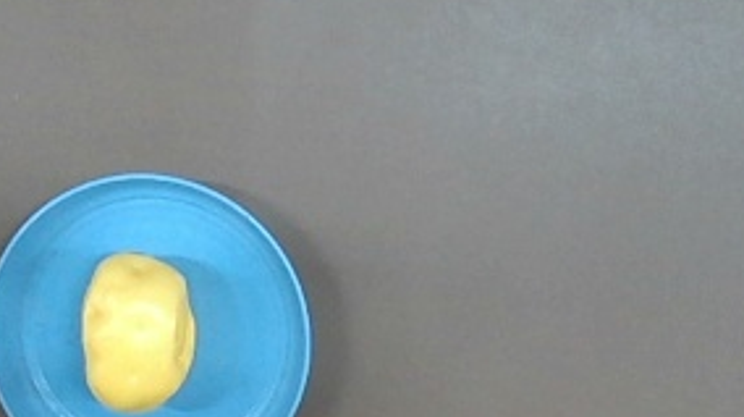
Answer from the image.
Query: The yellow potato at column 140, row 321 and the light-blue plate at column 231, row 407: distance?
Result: From the yellow potato at column 140, row 321 to the light-blue plate at column 231, row 407 it is 9.1 cm.
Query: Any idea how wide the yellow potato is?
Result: To fit around the yellow potato, the fingers should spread 6.3 cm.
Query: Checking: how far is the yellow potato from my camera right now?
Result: In camera coordinates, the yellow potato has a depth of 56.2 cm.
